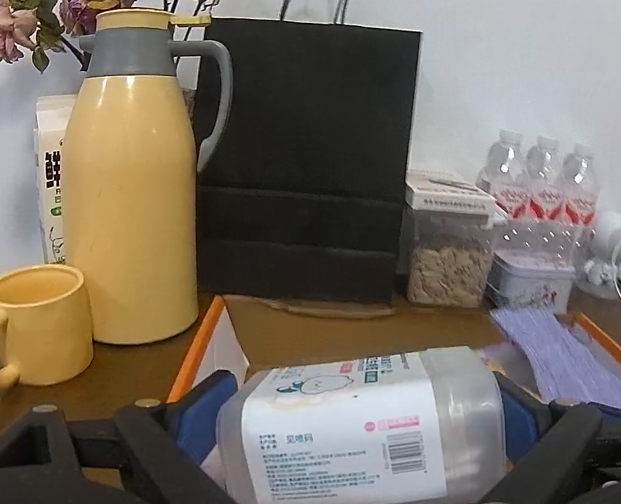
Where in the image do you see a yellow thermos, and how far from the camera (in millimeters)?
(131, 212), 400 millimeters

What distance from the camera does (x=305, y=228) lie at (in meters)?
0.555

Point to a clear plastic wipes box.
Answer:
(360, 444)

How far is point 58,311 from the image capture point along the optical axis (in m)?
0.346

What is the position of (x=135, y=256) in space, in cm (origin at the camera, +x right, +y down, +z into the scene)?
(-15.9, 0.3, 41.1)

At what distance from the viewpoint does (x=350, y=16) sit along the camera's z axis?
1.917 feet

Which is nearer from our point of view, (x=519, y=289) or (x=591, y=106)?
(x=519, y=289)

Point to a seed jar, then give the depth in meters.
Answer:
(448, 260), 0.551 meters

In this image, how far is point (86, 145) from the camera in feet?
1.246

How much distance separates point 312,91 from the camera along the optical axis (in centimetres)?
51.6

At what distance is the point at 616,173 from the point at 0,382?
33.36 inches

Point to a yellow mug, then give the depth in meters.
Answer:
(35, 332), 0.336 meters

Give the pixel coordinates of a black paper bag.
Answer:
[308,155]

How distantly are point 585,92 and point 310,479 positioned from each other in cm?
71.5

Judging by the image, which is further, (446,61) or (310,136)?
(446,61)

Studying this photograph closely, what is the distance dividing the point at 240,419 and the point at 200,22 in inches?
15.15

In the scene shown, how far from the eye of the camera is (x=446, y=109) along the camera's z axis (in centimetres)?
62.2

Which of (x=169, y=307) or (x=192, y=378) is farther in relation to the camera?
(x=169, y=307)

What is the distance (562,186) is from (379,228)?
30.6 cm

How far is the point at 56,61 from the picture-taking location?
0.594 m

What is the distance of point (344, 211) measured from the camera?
0.548m

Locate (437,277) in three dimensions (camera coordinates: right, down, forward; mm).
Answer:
(153, 30, 558)
